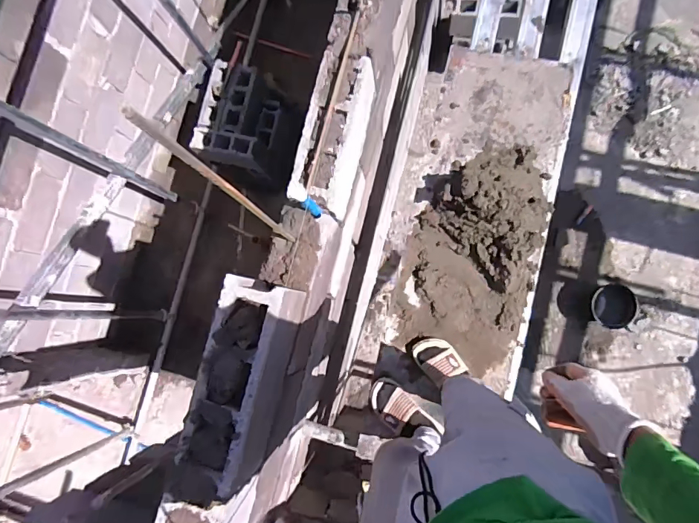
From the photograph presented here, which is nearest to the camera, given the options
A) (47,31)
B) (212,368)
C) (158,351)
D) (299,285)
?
(212,368)

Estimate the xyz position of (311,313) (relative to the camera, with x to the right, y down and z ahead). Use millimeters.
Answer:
(-95, 133, 1062)

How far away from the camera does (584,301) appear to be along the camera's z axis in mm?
2470

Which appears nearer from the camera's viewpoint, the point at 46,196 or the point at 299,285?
the point at 299,285

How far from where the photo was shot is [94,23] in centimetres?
201.1

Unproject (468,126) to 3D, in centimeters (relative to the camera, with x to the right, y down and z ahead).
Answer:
(37.3, -42.2, 131.1)

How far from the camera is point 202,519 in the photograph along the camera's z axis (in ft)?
2.502

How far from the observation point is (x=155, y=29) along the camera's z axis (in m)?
2.353

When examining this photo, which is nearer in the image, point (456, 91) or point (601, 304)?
point (456, 91)

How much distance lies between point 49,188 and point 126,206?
52.6 centimetres

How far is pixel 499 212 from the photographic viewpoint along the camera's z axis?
1.186 meters

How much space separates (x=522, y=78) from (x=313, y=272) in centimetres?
91.7

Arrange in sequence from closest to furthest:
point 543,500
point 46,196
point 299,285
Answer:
1. point 543,500
2. point 299,285
3. point 46,196

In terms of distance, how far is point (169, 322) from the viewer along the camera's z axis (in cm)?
268.8

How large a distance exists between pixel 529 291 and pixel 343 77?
0.799 metres

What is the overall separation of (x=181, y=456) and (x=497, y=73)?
134.1 centimetres

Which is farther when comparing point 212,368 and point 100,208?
point 100,208

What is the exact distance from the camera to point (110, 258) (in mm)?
2551

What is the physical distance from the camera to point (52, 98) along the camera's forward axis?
75.31 inches

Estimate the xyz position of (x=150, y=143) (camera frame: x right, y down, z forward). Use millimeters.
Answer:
(-1135, -677, 2391)

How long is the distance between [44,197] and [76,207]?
164 millimetres

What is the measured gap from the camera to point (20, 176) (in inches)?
73.69

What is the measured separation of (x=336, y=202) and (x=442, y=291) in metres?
0.443
